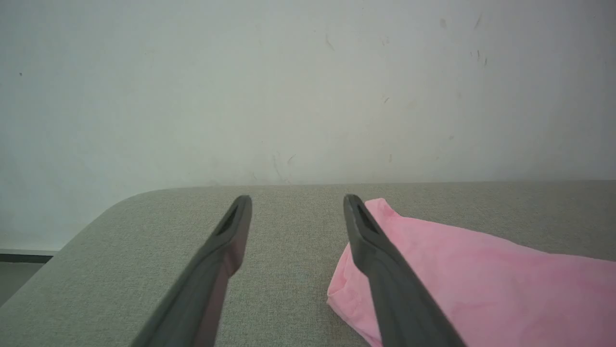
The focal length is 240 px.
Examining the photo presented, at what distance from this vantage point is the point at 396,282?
6.2cm

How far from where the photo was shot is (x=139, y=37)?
433mm

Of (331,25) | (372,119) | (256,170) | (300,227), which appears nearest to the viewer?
(300,227)

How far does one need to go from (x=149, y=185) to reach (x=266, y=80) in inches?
16.04

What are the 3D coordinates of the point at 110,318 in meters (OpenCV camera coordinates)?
(-0.184, 0.142, 0.214)

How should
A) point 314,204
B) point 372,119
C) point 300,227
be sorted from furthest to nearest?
1. point 372,119
2. point 314,204
3. point 300,227

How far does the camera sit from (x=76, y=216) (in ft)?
2.173

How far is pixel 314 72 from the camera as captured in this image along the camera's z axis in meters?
0.454

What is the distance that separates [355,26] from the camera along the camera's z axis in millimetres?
414

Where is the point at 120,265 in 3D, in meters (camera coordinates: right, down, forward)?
(-0.217, 0.116, 0.272)

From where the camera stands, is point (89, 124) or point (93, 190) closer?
point (89, 124)

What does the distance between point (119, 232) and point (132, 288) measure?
12.9 cm

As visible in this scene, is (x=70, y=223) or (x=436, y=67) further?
(x=70, y=223)

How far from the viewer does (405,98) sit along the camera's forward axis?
1.545 ft

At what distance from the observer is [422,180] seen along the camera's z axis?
560mm

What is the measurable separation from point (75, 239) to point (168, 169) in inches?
9.98

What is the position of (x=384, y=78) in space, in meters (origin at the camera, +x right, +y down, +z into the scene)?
(0.150, -0.171, 0.454)

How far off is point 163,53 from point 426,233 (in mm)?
530

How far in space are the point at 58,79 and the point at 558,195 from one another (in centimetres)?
95.6

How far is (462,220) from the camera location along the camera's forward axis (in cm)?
30.5

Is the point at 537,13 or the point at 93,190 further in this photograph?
the point at 93,190

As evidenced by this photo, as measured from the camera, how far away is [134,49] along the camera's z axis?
0.444 meters

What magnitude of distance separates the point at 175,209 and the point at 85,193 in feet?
1.497
